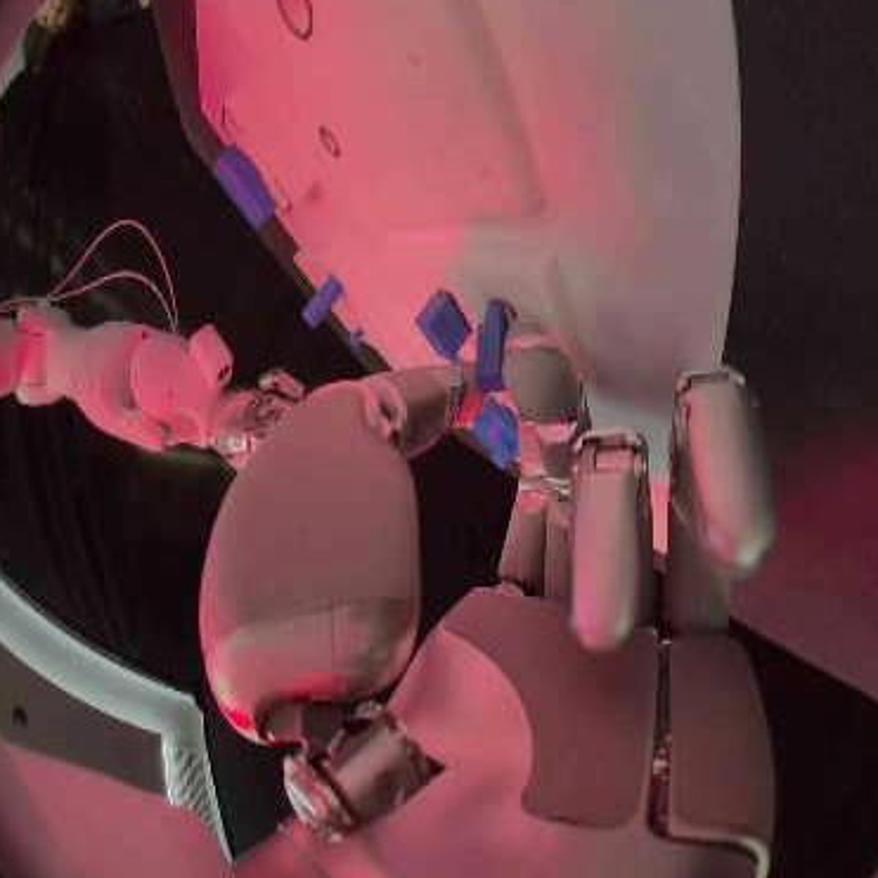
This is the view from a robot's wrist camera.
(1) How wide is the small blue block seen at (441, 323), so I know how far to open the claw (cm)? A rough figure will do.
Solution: 2
